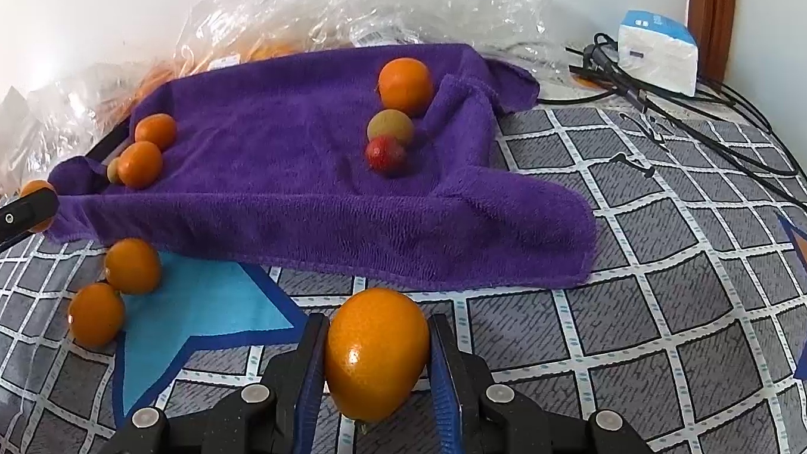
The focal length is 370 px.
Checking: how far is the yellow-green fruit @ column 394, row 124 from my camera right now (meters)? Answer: It's roughly 0.21 meters from the lens.
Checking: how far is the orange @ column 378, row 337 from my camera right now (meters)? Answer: It's roughly 0.10 meters from the lens.
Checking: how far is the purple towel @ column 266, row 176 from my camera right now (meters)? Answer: It's roughly 0.22 meters from the lens.
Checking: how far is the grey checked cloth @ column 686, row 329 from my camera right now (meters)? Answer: It's roughly 0.11 meters from the lens.
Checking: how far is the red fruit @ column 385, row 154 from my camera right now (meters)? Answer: It's roughly 0.19 meters from the lens.
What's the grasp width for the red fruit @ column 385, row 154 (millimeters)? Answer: It's about 22 millimeters across.
